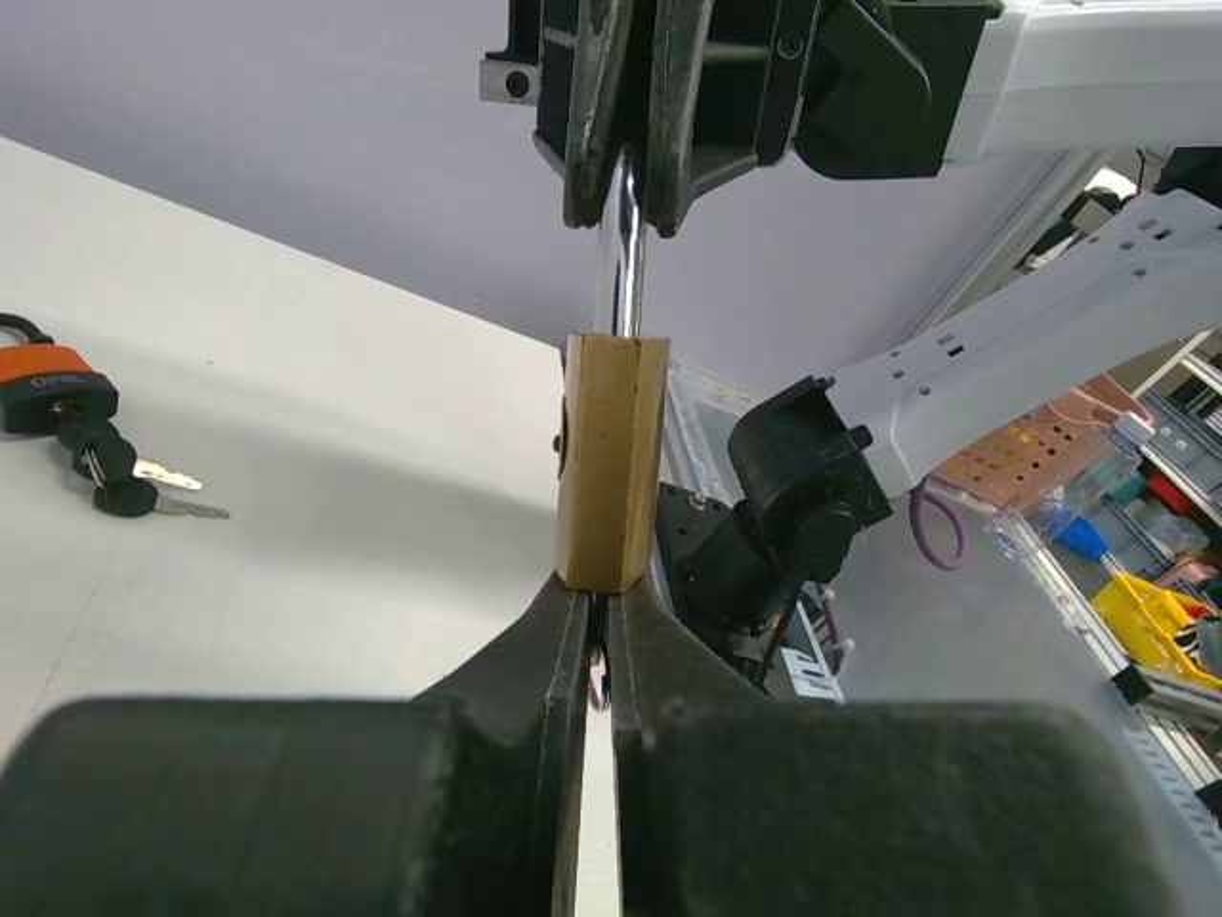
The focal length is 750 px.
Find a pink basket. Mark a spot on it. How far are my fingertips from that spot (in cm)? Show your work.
Where the fingertips would meet: at (596, 561), depth ~ 14.9 cm
Pink basket: at (1024, 459), depth ~ 82.9 cm
Ahead = object depth - fingertip depth = 82.9 - 14.9 = 68.0 cm
Right of the fingertips ~ 46.4 cm
Down from the fingertips ~ -2.9 cm
Straight-line distance = sqrt(ahead**2 + right**2 + down**2) = sqrt(68.0**2 + 46.4**2 + (-2.9)**2) = 82.4 cm
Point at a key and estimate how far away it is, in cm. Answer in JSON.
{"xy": [134, 497], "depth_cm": 32.9}
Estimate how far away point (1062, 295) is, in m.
0.36
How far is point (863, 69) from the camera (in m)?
0.24
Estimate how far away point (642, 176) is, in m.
0.11
